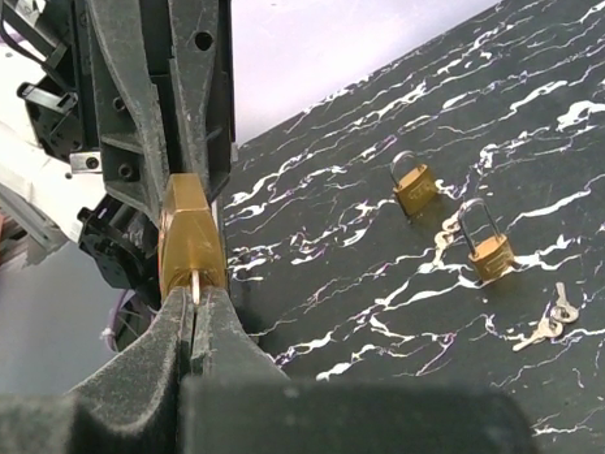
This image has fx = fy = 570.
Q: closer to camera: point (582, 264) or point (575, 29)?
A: point (582, 264)
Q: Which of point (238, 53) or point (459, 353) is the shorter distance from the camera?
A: point (459, 353)
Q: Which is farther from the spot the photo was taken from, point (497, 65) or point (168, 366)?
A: point (497, 65)
